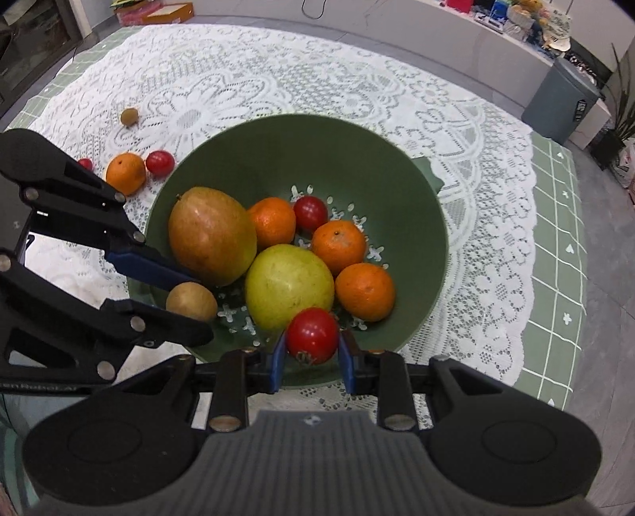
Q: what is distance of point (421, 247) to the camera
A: 20.2 cm
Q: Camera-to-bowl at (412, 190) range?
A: 20.8 cm
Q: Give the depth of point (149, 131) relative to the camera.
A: 31.9 cm
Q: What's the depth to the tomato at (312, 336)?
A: 14.0 cm
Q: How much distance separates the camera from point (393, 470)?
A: 3.9 cm
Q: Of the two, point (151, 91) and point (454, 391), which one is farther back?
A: Point (151, 91)
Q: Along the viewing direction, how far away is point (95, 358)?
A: 7.9 cm
